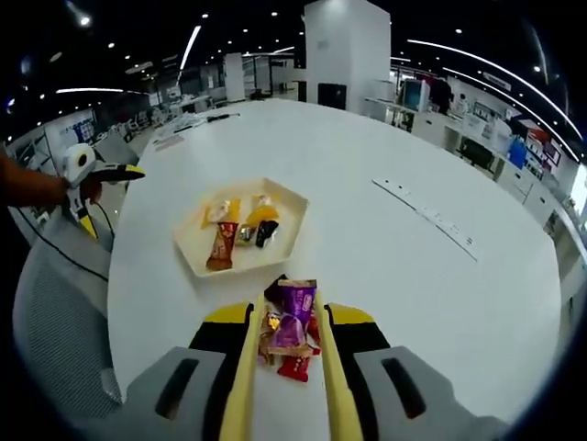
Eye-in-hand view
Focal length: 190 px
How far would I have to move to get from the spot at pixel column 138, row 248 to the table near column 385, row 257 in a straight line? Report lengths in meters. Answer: 0.422
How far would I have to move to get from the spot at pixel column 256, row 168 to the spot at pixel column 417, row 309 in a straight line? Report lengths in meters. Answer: 0.445
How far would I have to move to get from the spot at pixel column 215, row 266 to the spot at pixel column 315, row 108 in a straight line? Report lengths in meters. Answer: 1.194
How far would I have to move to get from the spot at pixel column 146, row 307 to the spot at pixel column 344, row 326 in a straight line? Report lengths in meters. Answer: 0.269
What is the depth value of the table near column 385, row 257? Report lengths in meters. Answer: 0.255
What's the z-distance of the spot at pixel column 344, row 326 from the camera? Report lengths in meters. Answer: 0.078
